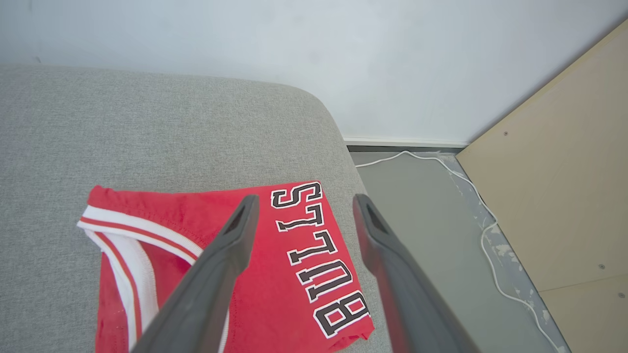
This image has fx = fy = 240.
Please give distance of the light wooden panel at (554, 162) from the grey floor at (431, 235).
Answer:
17.5 in.
How far away does point (423, 297) sit from the point where this was shot?
Answer:
2.5 in.
Answer this for the image: point (117, 91) closer to the camera than the grey floor at (431, 235)? Reply YES or NO.
Answer:
YES.
How distant is point (317, 24) from point (346, 247)?
Answer:
15.9 in.
